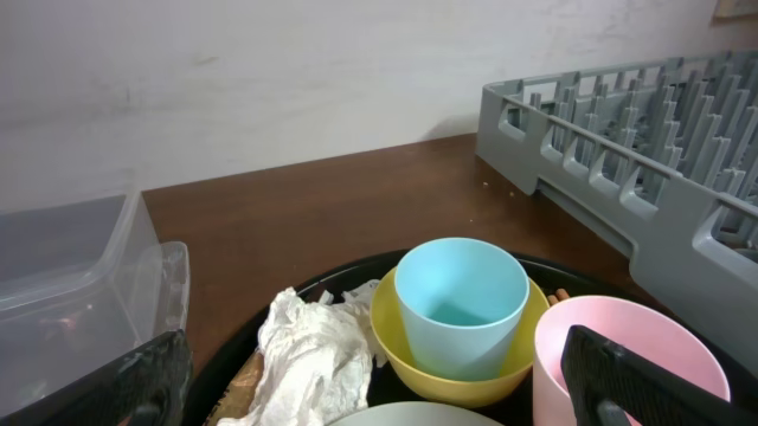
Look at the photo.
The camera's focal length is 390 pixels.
**Question:** From the camera's view, which side of the pink cup at (620, 318), left or right, is nearer to the gripper?
Options: right | left
**Answer:** left

**Question:** After a pan to centre the pink cup at (620, 318) that stops halfway, on which side of centre does the pink cup at (620, 318) remain, left or right?
Options: right | left
**Answer:** right

**Question:** With the camera turning leftward, would whatever is at the centre of the current view leave the shot later or earlier than the large round black tray at (551, 276)?
Options: later | earlier
**Answer:** later

